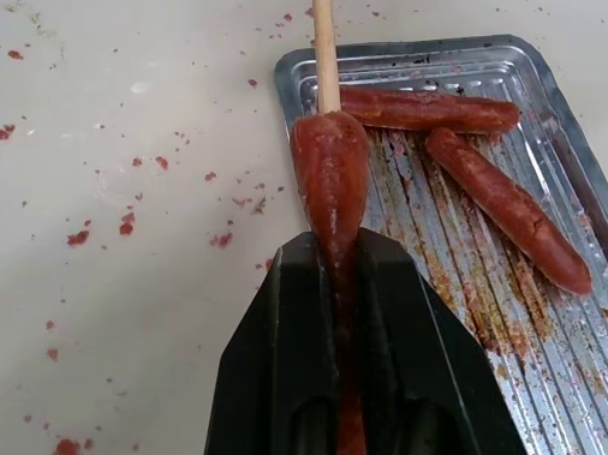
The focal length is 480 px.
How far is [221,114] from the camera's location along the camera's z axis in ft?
0.679

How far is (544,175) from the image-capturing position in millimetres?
218

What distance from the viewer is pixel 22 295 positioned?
17.0 centimetres

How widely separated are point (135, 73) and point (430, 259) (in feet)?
0.495

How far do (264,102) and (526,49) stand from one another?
13.9cm

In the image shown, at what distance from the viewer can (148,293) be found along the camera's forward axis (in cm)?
17.8

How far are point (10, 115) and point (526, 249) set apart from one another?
0.217 meters

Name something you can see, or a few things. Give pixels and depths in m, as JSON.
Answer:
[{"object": "sausage", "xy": [329, 174], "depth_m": 0.092}]

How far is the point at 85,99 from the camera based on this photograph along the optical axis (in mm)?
199

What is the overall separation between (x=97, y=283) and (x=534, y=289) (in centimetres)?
17.5

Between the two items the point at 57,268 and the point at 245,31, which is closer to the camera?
the point at 57,268

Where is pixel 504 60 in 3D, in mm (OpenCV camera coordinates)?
(103, -86, 238)

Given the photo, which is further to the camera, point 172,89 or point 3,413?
point 172,89

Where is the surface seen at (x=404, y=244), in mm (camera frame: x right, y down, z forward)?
(42, 7, 197)

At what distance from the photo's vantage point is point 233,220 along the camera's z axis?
0.632 feet

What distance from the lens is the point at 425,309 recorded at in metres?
0.069

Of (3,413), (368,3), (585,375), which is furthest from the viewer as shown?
(368,3)

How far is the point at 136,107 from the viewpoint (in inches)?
7.93
